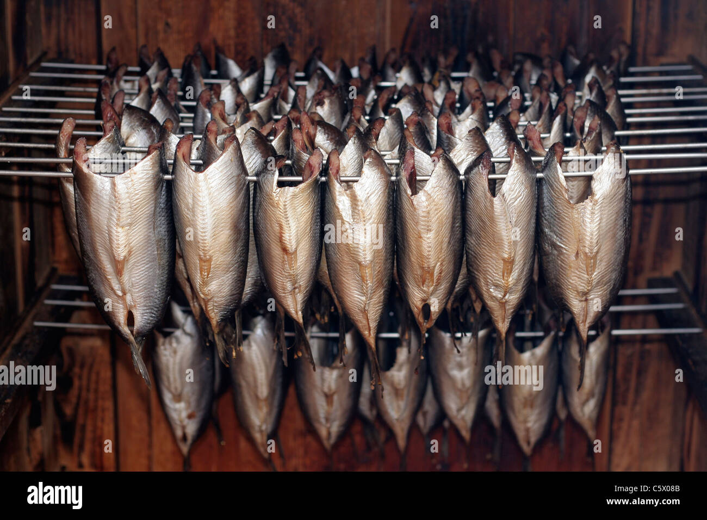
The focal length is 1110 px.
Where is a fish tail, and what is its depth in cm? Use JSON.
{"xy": [582, 359], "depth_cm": 115.2}
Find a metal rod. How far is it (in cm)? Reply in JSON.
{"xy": [385, 336], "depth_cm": 133.2}
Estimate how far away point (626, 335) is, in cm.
151.0
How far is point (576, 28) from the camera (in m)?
1.50
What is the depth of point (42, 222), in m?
1.47
